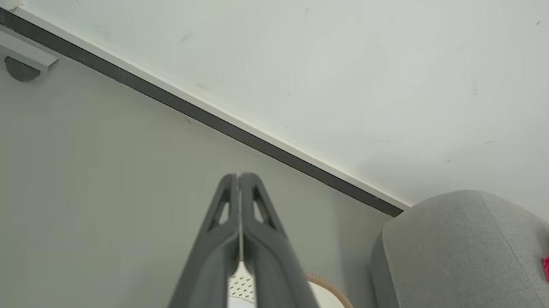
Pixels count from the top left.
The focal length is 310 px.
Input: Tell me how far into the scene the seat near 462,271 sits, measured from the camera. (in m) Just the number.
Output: 0.567
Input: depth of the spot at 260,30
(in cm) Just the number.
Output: 68.7
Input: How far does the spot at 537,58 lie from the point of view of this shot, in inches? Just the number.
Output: 28.3
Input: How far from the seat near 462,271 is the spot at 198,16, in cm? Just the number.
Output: 70.9
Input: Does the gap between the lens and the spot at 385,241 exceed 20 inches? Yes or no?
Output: yes
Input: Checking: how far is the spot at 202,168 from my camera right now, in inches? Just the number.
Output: 28.7
